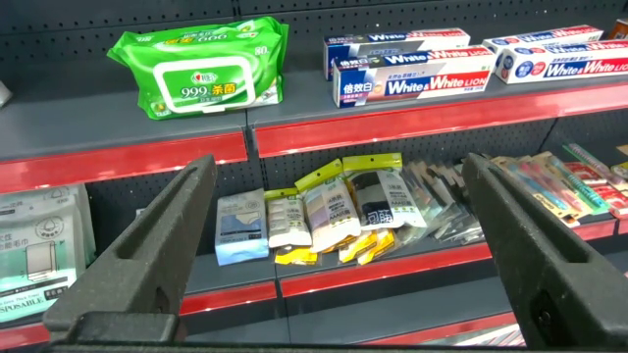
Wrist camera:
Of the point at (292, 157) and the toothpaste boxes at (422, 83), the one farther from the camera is the point at (292, 157).
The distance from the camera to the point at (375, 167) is 79 centimeters.
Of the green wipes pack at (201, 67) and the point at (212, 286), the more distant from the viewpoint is the point at (212, 286).
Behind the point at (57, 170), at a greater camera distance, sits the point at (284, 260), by 31 centimeters.
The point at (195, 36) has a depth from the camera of 39 centimeters.
